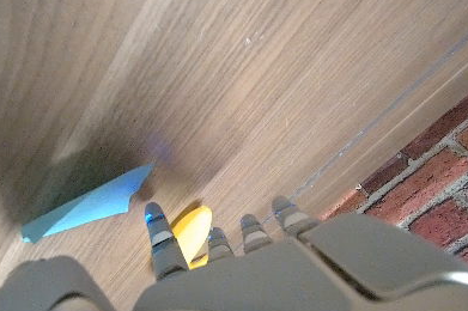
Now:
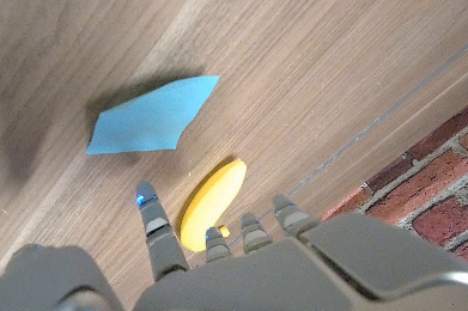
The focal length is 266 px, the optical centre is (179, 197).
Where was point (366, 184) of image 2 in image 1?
[361, 186]
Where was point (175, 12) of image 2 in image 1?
[86, 102]
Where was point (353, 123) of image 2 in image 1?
[333, 142]
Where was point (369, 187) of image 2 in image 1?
[364, 189]
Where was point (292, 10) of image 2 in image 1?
[231, 67]
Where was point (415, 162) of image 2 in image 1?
[411, 161]
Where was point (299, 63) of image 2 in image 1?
[254, 109]
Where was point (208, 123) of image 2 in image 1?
[161, 181]
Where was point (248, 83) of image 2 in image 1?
[197, 138]
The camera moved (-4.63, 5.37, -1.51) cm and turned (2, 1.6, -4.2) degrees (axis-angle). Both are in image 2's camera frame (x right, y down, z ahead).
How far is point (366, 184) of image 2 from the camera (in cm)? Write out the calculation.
Match in image 1: (361, 186)
Lens distortion: small
With the camera's turn undone = (361, 186) rotated by (-2, -1.6, 4.2) degrees = (350, 208)
Disparity in y = 208 - 184 = 24 px
Pixels from centre = 208 - 197 = 11 px
Depth = (focal length * move down - pixels from centre * move ahead) / disparity = (266 * 5.37 - 11 * (-1.51)) / 24 = (1428.42 - (-16.61)) / 24 = 1445.03 / 24 = 60.2 cm
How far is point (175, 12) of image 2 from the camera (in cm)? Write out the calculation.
Match in image 1: (86, 102)
Lens distortion: small, but non-square pixels can throw off triangulation
Depth ~ 15.2 cm
